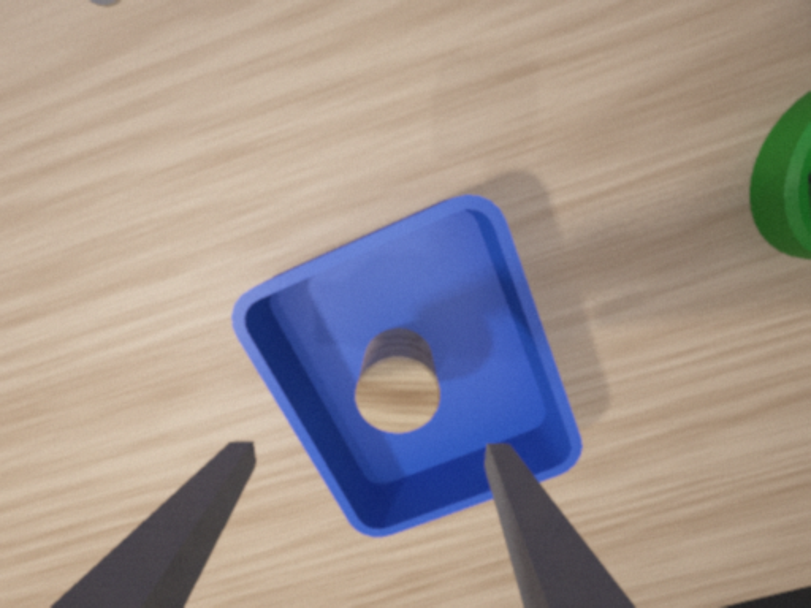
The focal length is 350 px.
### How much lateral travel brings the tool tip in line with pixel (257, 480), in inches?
left by 3.2 inches

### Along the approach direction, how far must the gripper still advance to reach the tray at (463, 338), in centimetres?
8.2 centimetres

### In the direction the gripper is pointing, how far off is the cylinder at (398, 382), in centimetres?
4.1 centimetres

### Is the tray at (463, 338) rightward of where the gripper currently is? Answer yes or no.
yes

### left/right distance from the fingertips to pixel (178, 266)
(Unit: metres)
left by 0.108 metres

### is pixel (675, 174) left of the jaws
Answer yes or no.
no

